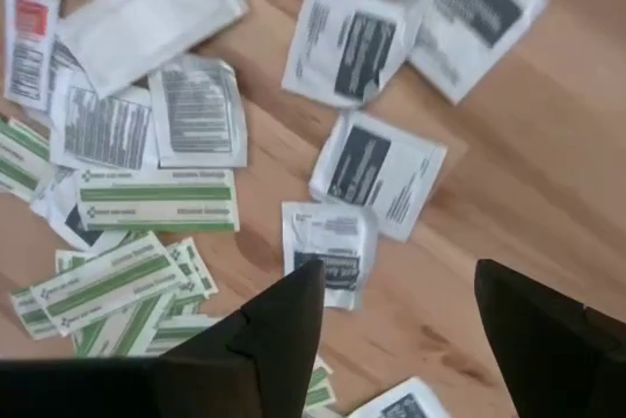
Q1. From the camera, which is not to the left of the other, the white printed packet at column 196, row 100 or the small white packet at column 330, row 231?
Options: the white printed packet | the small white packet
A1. the small white packet

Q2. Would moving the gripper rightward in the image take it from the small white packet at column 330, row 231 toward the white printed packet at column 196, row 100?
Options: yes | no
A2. no

